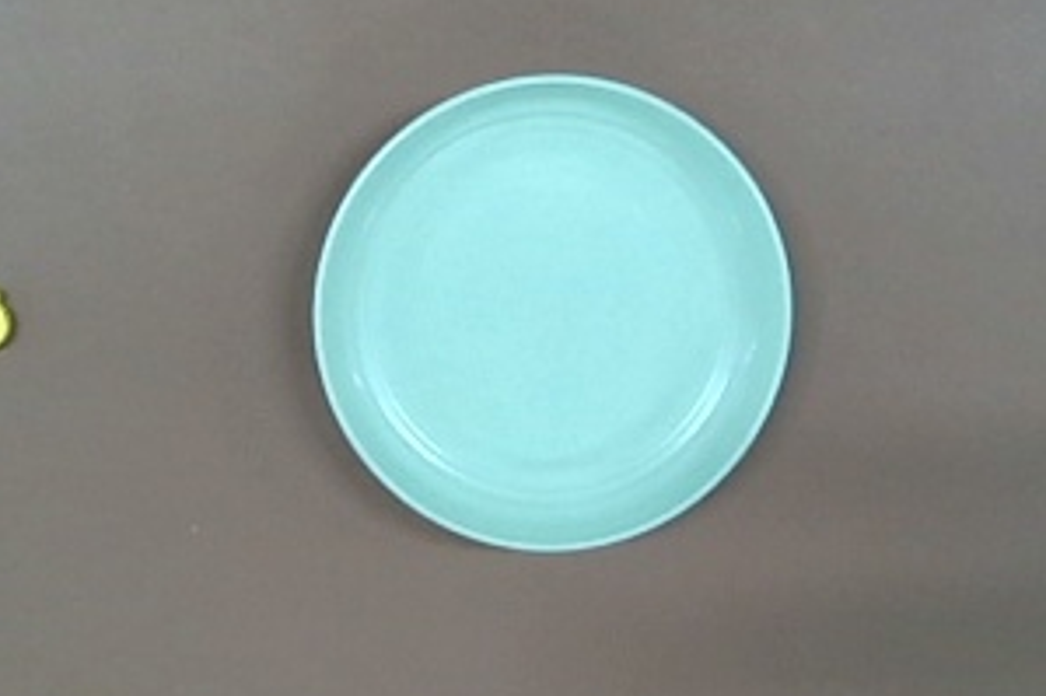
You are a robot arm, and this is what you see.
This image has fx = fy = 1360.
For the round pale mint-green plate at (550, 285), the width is 19.6 centimeters.
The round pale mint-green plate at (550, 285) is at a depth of 57.7 centimeters.
